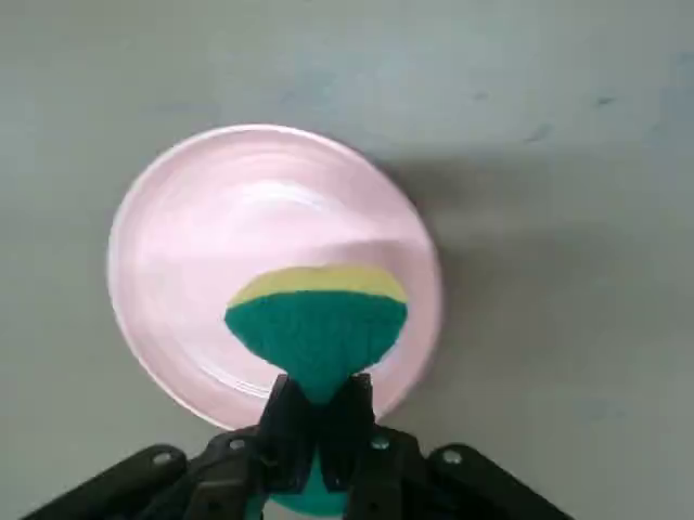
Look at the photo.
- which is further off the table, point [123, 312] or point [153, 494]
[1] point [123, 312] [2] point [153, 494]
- 2
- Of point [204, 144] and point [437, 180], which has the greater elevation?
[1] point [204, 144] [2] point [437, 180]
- 1
